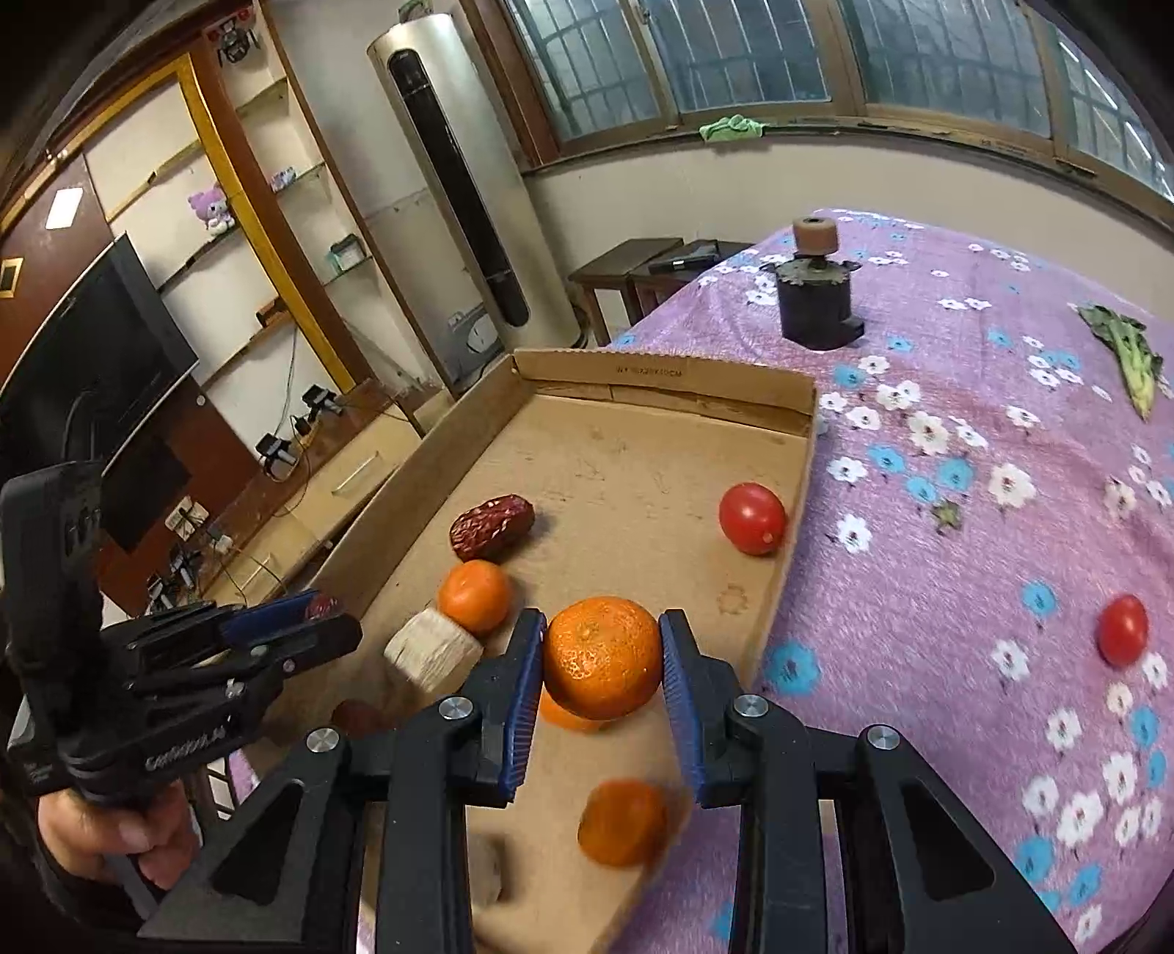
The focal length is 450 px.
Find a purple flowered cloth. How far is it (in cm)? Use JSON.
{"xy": [976, 405], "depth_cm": 19.5}
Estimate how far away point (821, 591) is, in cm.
17.6
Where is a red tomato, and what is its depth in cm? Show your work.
Position in the image: (752, 518)
Edge pixels: (730, 541), (776, 495)
Span in the image = √((776 − 730)² + (541 − 495)²) = 65 px
Actual span ≈ 2.8 cm
Depth = focal length × actual span / span in the image = 450 × 2.8 / 65 = 19.4 cm
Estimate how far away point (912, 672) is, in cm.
13.7
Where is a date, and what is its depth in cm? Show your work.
Position in the image: (495, 525)
Edge pixels: (453, 550), (533, 507)
Span in the image = √((533 − 453)² + (550 − 507)²) = 91 px
Actual span ≈ 4.5 cm
Depth = focal length × actual span / span in the image = 450 × 4.5 / 91 = 22.3 cm
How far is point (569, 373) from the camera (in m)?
0.29
